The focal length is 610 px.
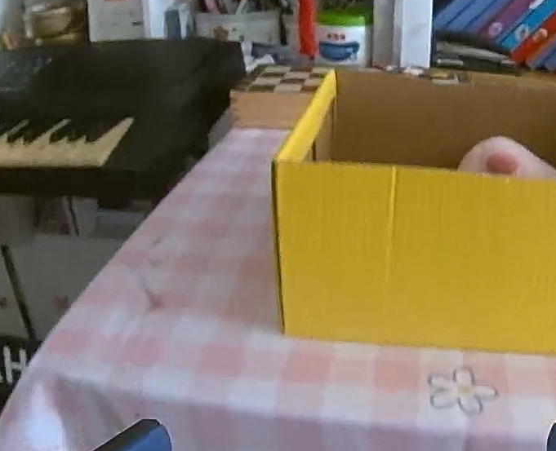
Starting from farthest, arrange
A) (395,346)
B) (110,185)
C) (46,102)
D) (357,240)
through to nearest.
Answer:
(46,102) → (110,185) → (395,346) → (357,240)

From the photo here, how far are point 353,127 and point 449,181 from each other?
0.725ft

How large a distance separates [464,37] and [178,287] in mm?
602

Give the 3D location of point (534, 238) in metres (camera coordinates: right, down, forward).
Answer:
(0.135, 0.006, 0.303)

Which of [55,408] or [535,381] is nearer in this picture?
[535,381]

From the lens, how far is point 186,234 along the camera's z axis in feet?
1.614

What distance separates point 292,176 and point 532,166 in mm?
220

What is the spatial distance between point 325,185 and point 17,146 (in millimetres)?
505

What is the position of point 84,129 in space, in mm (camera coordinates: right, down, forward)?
(-232, -116, 696)

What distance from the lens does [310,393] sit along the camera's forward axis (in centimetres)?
32.6

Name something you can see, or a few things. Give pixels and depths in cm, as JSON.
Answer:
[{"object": "bench", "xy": [326, 449], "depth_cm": 31.8}]

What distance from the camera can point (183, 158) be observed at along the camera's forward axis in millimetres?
674

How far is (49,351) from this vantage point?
1.202ft

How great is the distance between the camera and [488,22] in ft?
2.646

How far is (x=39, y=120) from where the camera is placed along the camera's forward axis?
2.426ft

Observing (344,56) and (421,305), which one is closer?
(421,305)

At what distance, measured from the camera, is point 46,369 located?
0.354 meters

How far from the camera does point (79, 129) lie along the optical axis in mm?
695
